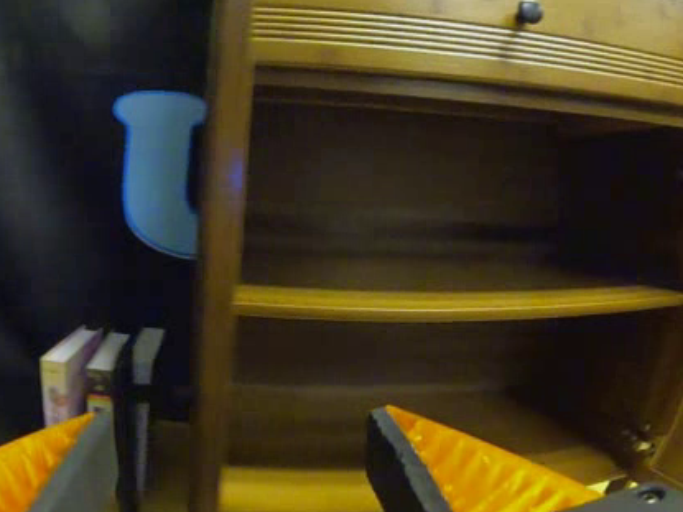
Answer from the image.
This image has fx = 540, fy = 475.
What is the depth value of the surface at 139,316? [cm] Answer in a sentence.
From the lens, the surface at 139,316 is about 84.9 cm away.
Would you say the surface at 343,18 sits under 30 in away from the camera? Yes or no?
Yes
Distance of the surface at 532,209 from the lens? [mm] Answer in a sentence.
Relative to the camera, the surface at 532,209 sits at a depth of 908 mm.
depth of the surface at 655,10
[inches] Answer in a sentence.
From the lens, the surface at 655,10 is about 17.6 in away.
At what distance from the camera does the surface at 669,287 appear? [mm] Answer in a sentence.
Along the camera's viewing axis, the surface at 669,287 is 577 mm out.
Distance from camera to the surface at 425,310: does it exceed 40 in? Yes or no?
No
